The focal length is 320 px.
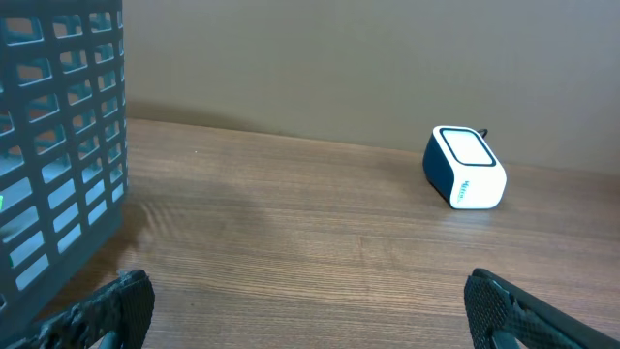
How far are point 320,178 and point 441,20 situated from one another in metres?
0.334

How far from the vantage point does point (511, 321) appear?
0.074 m

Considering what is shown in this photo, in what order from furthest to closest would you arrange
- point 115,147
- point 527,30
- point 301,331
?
point 527,30 > point 115,147 > point 301,331

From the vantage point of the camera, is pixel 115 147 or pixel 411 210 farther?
pixel 411 210

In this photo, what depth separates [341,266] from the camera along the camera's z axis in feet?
1.116

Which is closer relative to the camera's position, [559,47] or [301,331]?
[301,331]

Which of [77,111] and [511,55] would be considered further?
[511,55]

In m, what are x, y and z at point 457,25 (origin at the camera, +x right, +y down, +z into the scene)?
(0.247, -0.252, 0.525)

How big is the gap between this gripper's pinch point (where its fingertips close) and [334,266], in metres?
0.253

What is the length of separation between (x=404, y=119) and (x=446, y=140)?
0.136m

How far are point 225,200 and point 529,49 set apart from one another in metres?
0.569

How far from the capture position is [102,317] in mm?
73

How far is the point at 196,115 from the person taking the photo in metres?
0.615

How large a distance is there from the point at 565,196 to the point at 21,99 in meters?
0.727

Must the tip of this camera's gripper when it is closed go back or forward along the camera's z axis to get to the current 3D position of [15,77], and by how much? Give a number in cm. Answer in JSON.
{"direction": "forward", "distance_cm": 7.5}

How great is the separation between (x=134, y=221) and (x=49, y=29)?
0.734ft

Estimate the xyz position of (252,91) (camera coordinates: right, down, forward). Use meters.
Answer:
(-0.110, -0.157, 0.589)

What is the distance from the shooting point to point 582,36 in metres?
0.530

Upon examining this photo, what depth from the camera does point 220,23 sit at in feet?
1.742

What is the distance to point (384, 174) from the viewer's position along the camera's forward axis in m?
0.538

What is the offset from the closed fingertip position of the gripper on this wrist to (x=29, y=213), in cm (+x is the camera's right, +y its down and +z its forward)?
(-19.1, -0.8, 11.6)

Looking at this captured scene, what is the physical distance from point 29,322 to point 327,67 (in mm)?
509

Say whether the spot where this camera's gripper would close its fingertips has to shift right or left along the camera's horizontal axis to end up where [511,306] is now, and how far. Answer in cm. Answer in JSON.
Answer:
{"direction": "right", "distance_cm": 4.9}

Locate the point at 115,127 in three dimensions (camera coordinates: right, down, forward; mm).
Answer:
(-184, -45, 295)

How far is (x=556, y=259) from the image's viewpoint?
39.6cm

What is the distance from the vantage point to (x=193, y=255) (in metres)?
0.325

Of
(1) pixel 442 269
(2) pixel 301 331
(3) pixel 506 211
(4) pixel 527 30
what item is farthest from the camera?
(4) pixel 527 30
